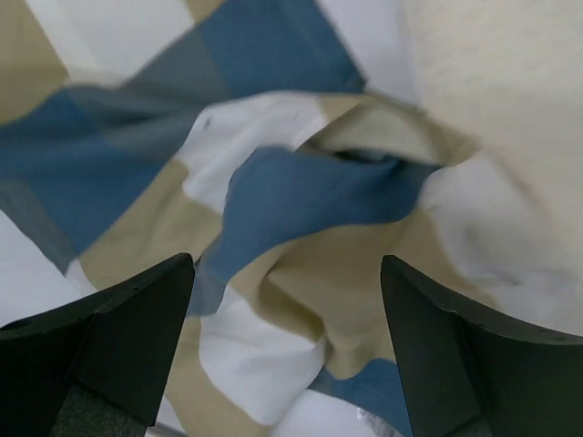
The pillow at (x=510, y=82) stays where it is. Does the rumpled pillowcase at (x=301, y=191) need to move up or down in the image to get there? -> up
Toward which side of the frame must the rumpled pillowcase at (x=301, y=191) be moved to get to the pillow at (x=510, y=82)? Say left or right. -> right
